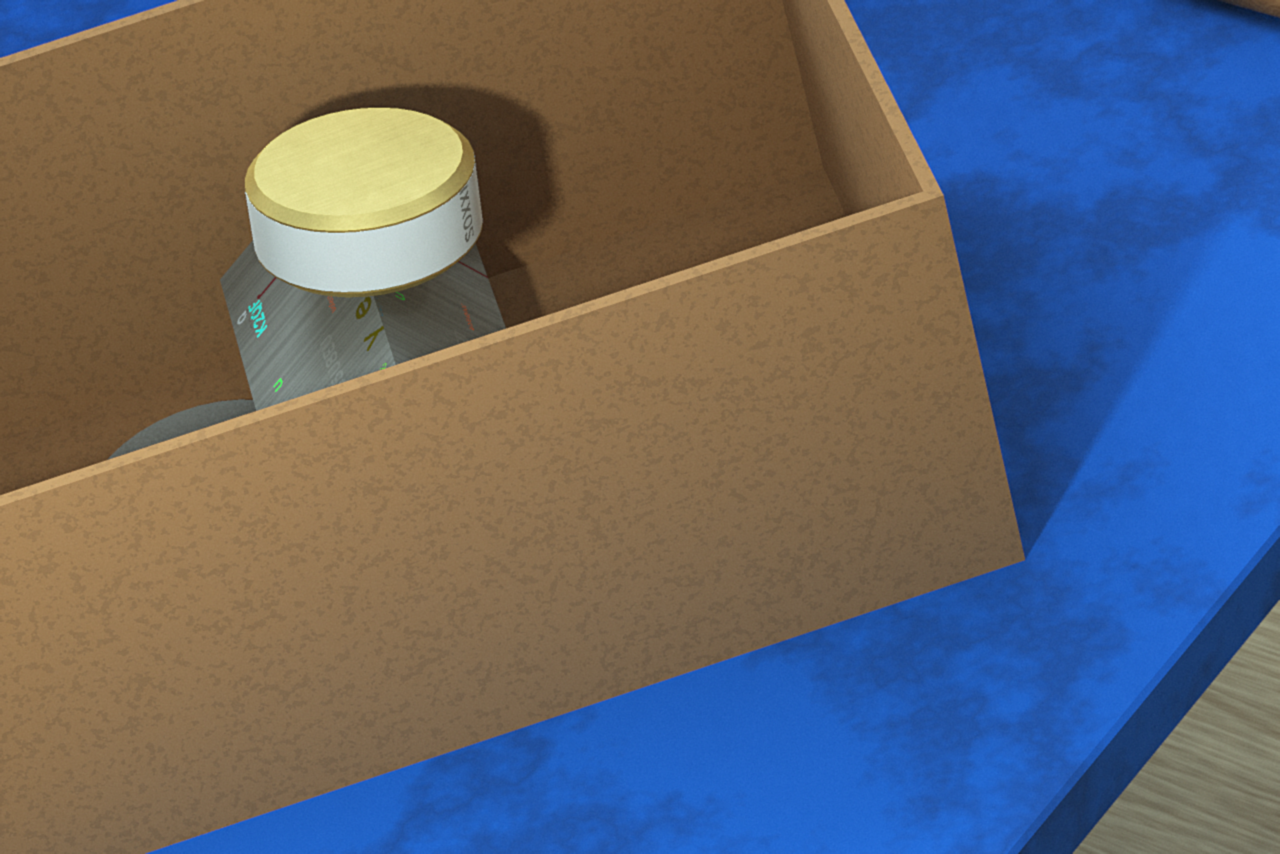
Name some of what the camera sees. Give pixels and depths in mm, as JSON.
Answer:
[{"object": "can", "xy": [364, 202], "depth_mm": 1609}]

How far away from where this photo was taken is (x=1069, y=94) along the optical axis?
5.906 ft

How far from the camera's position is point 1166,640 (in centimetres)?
155.5

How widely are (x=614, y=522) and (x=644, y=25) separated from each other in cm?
26.7

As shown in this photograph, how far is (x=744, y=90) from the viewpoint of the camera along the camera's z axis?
1.763 meters

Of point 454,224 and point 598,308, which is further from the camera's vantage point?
point 454,224

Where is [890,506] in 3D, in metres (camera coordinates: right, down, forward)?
(0.088, 0.028, 1.571)

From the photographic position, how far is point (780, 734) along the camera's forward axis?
1562mm

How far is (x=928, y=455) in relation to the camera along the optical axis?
1561 mm

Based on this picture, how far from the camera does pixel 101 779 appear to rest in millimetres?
1562

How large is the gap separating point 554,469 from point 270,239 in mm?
165

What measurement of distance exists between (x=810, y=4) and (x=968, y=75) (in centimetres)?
19.1

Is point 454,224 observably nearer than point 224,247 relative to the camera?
Yes

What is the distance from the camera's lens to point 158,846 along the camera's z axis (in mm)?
1587

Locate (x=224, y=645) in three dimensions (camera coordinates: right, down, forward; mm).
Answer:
(-144, 75, 1538)

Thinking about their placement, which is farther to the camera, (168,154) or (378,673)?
(168,154)

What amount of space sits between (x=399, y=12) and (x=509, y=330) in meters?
0.253

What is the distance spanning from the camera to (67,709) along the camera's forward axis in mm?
1539
